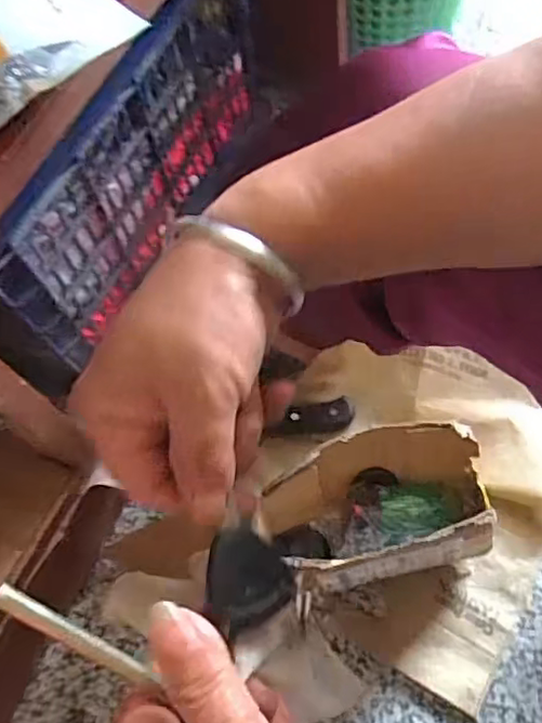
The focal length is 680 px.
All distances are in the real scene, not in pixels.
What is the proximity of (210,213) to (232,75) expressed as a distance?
619 millimetres

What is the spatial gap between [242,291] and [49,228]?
41.1cm

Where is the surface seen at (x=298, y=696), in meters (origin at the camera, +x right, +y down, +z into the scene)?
(0.016, 0.174, 0.355)

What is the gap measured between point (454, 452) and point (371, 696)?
0.237 metres

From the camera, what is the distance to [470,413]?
68.9cm

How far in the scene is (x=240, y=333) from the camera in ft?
0.808

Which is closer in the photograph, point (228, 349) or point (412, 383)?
point (228, 349)

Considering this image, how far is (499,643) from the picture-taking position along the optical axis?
61.9 centimetres

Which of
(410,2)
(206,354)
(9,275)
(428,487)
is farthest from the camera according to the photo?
(410,2)

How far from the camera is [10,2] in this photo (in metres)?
0.358

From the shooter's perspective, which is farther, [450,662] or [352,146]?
[450,662]

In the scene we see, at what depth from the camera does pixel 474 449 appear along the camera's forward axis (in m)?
0.604

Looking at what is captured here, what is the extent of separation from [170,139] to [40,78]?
373 mm

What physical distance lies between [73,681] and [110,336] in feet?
1.745

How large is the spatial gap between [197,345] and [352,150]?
96 millimetres

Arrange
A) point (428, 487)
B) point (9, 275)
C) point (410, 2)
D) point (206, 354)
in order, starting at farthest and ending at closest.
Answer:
point (410, 2)
point (428, 487)
point (9, 275)
point (206, 354)

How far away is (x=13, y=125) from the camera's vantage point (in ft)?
1.262

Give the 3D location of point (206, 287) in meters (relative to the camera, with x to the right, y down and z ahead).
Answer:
(-0.022, -0.026, 0.243)

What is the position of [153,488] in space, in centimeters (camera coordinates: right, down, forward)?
(-4.3, 4.7, 26.2)

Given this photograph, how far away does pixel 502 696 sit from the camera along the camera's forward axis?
604 mm

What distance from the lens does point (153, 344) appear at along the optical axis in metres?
0.242

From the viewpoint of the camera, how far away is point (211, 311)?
0.797ft

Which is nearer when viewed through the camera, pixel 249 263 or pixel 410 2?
pixel 249 263
